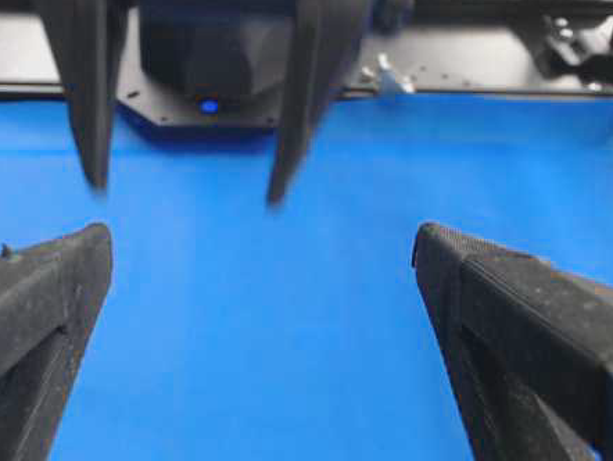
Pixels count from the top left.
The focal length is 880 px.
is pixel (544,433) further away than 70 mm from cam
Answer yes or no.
Yes.
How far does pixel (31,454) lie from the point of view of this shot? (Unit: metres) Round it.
0.13
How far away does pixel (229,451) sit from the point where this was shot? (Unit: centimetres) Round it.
47
